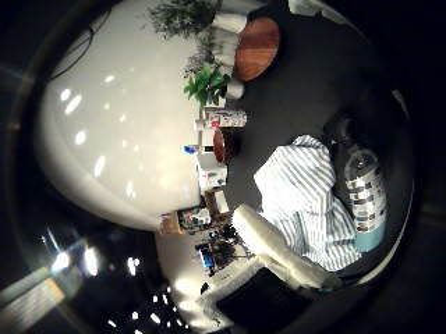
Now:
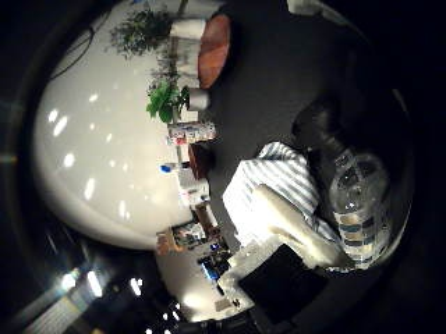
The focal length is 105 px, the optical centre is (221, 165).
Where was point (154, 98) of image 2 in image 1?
[196, 80]
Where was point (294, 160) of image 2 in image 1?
[321, 149]
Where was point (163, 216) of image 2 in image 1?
[172, 198]
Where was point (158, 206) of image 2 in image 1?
[169, 188]
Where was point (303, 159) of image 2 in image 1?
[326, 150]
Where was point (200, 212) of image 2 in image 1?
[209, 197]
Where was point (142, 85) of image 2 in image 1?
[176, 67]
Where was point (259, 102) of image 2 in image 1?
[297, 102]
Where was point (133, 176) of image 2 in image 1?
[151, 155]
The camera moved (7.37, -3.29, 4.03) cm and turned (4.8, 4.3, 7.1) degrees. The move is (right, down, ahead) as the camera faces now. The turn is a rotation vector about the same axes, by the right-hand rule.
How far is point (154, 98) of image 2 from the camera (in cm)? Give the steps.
Match in image 1: (196, 80)
Lens distortion: too large to triangulate
Depth ~ 28.9 cm
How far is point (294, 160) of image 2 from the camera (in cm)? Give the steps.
Match in image 1: (321, 149)
Lens distortion: too large to triangulate
Depth ~ 12.5 cm
